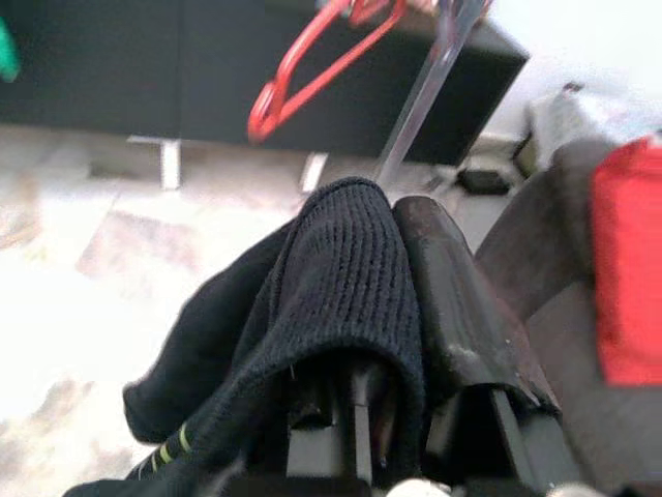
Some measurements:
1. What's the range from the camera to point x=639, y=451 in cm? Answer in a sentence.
Seen from the camera, point x=639, y=451 lies at a depth of 60.6cm.
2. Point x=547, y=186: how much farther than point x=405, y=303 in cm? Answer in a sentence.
Behind point x=405, y=303, at a greater camera distance, sits point x=547, y=186, by 71.9cm.
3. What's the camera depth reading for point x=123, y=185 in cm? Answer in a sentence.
Point x=123, y=185 appears at a camera distance of 110.0cm.
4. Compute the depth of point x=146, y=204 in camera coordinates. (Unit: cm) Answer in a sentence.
Point x=146, y=204 lies at roughly 108.0cm from the camera.
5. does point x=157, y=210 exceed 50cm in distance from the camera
yes
